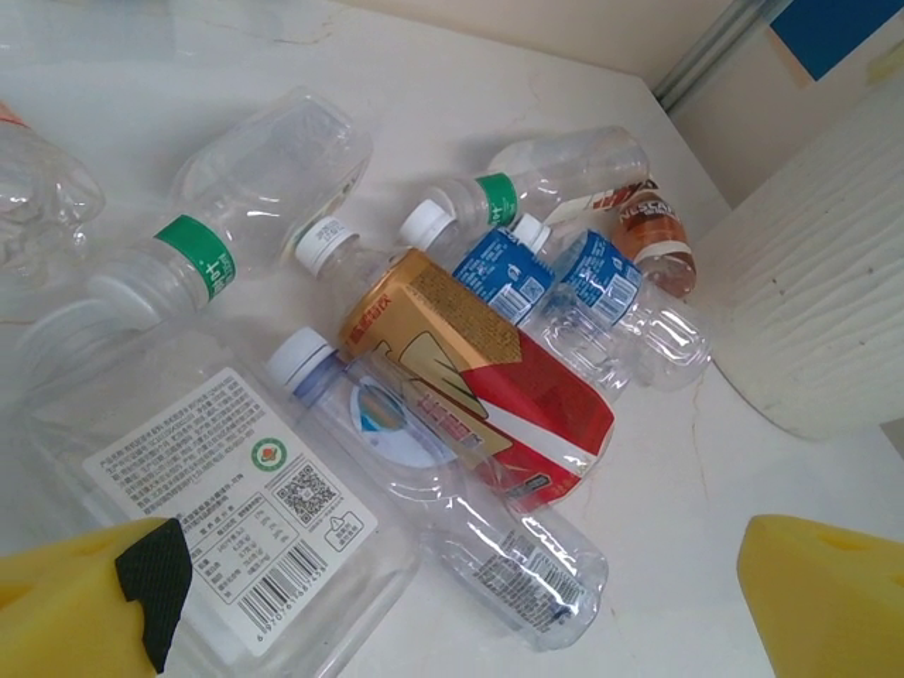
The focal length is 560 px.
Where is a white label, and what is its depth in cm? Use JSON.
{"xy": [271, 523], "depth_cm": 19.5}
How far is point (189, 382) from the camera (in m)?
0.205
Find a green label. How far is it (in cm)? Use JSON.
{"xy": [187, 233], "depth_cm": 23.9}
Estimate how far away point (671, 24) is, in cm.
66.3
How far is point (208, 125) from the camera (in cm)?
33.6
